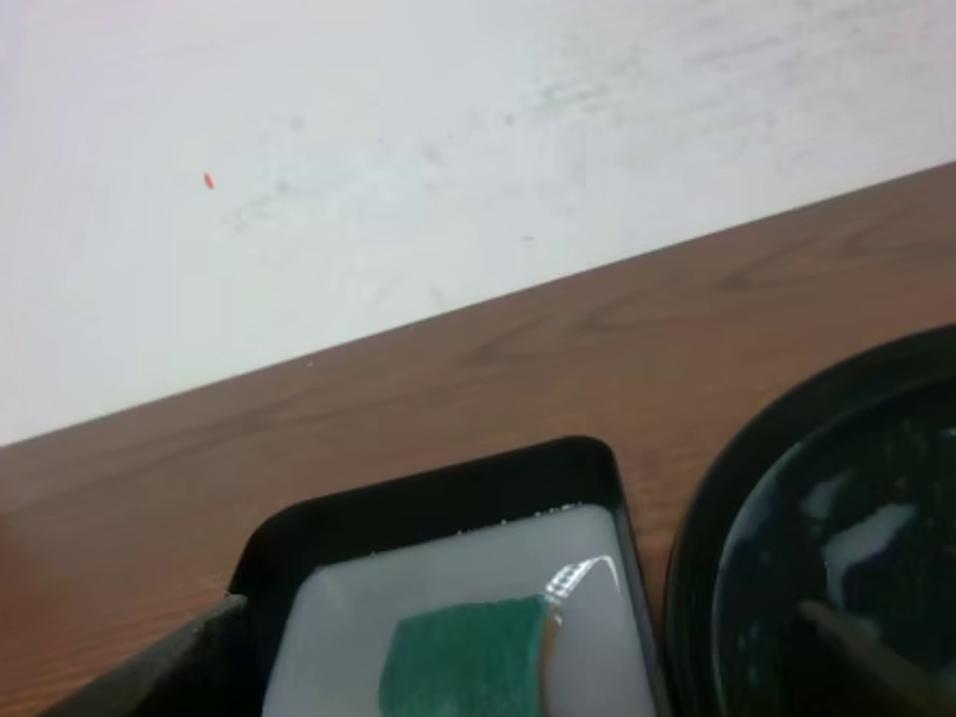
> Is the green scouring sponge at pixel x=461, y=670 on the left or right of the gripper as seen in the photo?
The green scouring sponge at pixel x=461, y=670? left.
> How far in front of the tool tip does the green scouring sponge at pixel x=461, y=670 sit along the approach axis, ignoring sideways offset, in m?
0.115 m.
